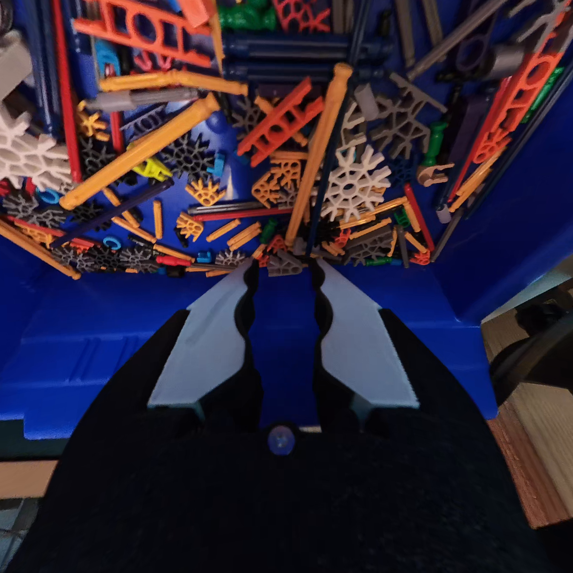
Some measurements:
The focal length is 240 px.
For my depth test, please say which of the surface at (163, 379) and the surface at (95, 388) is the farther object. the surface at (95, 388)
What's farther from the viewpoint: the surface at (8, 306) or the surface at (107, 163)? the surface at (8, 306)
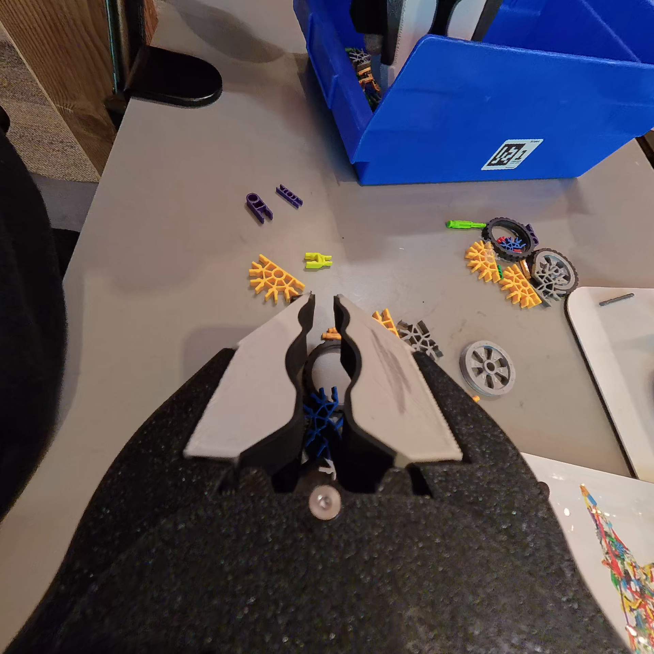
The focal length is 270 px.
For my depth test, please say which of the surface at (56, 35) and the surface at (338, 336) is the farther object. the surface at (56, 35)
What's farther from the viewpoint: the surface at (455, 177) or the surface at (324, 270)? the surface at (455, 177)
